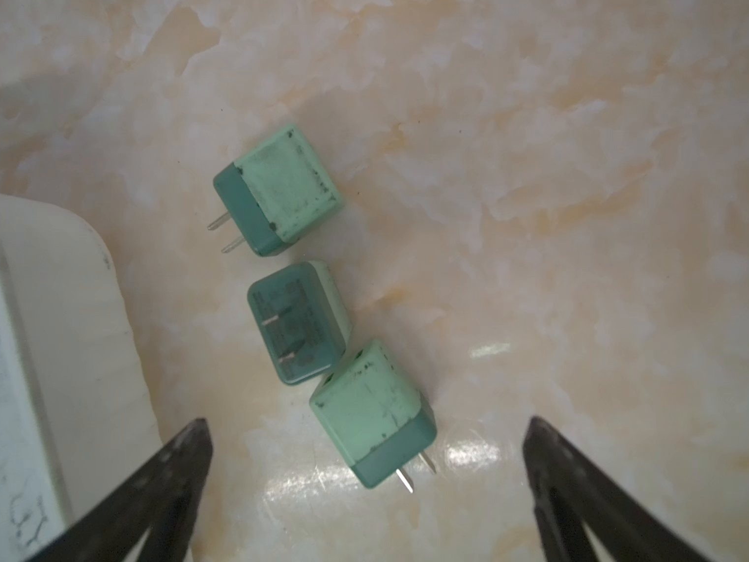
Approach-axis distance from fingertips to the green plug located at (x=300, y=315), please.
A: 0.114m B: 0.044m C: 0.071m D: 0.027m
B: 0.044m
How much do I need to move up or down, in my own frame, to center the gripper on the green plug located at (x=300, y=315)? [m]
0.013m up
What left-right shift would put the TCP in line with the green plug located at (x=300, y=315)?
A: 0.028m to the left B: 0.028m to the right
A: 0.028m to the left
